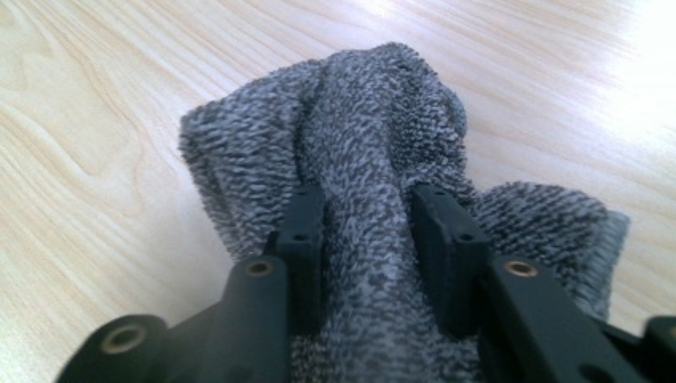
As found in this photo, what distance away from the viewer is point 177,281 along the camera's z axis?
0.430 feet

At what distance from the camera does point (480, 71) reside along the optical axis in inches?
6.71

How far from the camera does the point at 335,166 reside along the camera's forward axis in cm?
9.5

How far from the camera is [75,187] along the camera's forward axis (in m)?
0.150

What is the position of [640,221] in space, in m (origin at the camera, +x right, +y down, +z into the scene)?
(0.120, 0.012, 0.136)

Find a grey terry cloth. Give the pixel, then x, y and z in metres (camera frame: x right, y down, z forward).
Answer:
(373, 102), at (0.010, -0.025, 0.098)

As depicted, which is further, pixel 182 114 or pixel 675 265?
pixel 182 114

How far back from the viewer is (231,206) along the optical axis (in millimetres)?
98

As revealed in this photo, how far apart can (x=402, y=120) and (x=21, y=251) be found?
0.515ft

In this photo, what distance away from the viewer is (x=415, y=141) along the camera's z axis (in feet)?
0.342

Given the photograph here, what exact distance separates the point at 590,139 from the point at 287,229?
0.482 ft

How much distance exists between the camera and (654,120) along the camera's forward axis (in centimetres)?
15.5

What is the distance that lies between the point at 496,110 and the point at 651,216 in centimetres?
7.3

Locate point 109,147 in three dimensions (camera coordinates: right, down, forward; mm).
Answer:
(-105, -20, 158)

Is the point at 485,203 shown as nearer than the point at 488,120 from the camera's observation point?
Yes

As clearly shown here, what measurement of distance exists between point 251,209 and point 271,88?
0.123 ft

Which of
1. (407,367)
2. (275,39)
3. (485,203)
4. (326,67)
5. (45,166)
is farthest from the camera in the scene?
(275,39)

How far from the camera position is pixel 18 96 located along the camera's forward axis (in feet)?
0.568
